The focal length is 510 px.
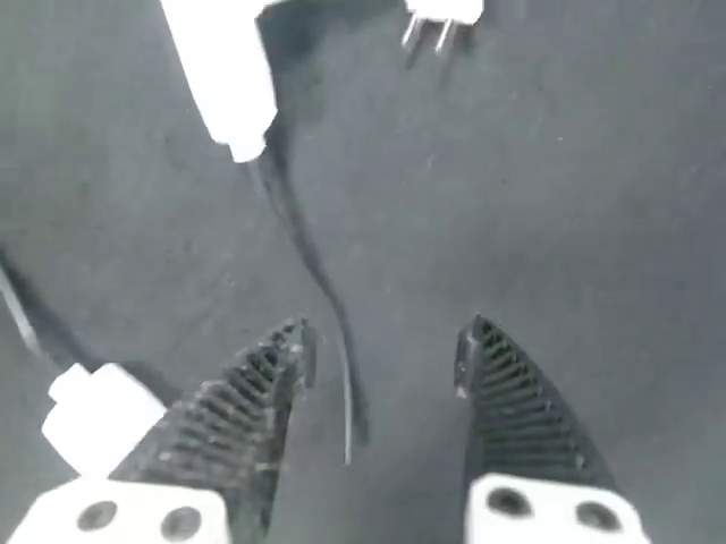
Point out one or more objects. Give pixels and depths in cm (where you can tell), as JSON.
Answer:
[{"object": "black cord", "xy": [305, 251]}, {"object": "socket", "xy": [220, 69], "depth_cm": 15.1}]

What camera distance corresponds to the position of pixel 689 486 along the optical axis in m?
0.235

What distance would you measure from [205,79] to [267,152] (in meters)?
0.036

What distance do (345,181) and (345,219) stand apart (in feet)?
0.045

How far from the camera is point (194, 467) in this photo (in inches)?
3.19

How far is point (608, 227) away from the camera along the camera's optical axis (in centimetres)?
19.9

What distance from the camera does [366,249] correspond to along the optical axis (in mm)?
195

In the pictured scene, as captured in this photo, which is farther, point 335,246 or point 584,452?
point 335,246

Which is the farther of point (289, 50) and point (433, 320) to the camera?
point (433, 320)

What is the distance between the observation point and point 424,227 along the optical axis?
0.194 meters

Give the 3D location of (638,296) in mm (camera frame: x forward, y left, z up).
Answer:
(208, -113, -13)

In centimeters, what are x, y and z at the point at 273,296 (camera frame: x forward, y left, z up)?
(19.8, 3.2, -1.2)

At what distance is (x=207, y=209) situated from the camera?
0.187 m

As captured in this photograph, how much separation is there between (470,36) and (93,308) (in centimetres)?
16.8

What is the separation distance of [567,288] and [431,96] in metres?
0.092

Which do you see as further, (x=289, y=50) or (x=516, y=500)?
(x=289, y=50)

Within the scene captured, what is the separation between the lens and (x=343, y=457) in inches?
8.66

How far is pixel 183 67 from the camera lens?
174 mm
